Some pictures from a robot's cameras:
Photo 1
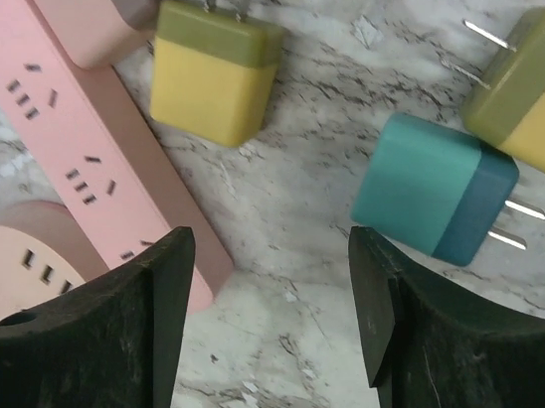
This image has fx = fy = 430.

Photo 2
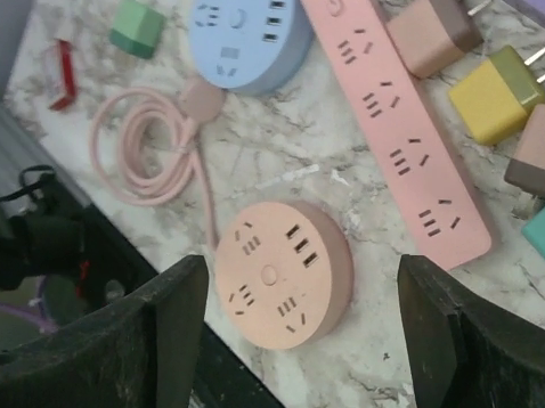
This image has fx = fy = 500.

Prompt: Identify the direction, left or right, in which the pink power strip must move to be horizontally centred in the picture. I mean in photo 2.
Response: left

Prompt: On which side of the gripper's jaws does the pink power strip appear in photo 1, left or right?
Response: left

